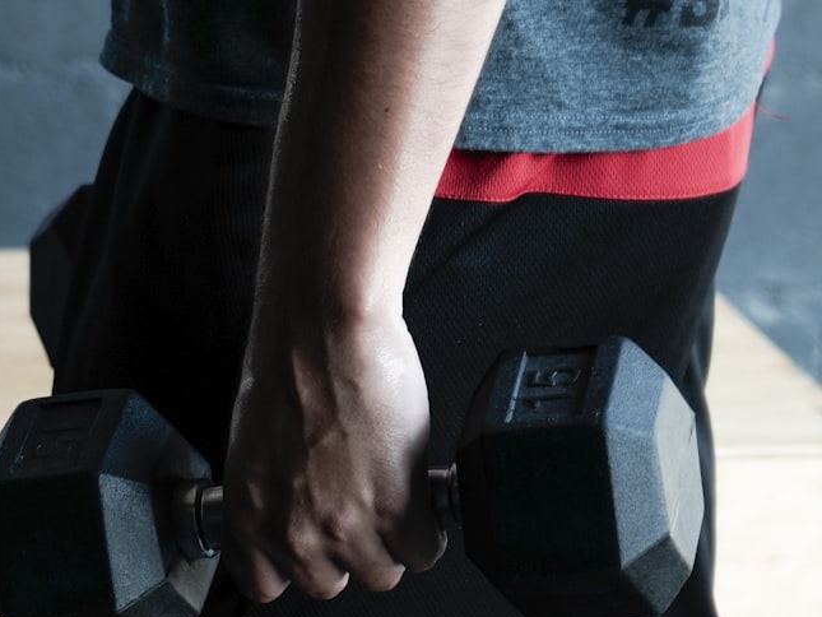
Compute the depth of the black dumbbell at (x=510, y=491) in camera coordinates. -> 93.0 cm
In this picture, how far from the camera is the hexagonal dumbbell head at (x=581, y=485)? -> 92.8 cm
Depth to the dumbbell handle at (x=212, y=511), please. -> 98.7 cm
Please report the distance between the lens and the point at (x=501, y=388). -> 94.6 cm
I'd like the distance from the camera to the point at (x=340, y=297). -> 91.8 cm
